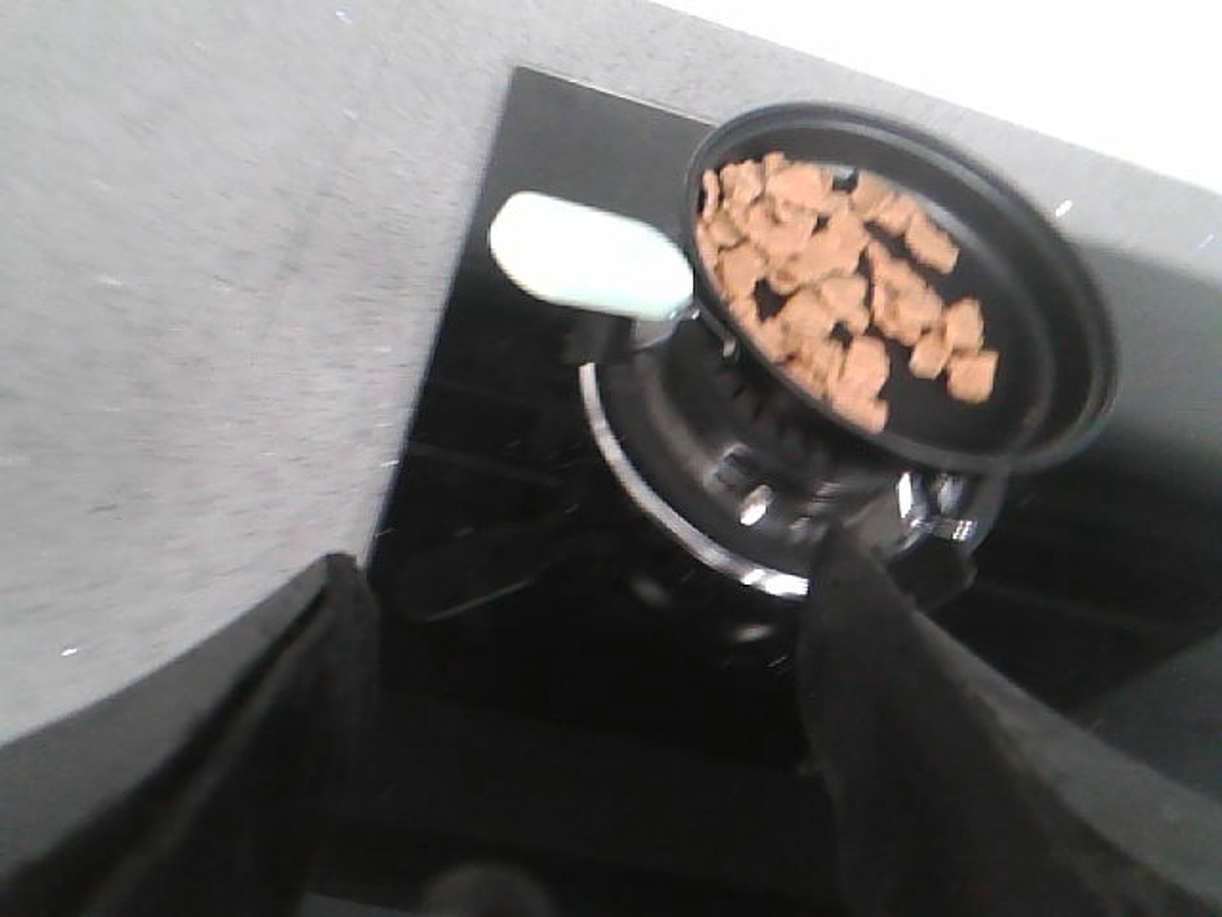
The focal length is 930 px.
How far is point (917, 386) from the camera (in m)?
0.324
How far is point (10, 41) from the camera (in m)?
0.393
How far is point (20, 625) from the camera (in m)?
0.267
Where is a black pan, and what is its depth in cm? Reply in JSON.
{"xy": [1045, 316], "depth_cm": 35.5}
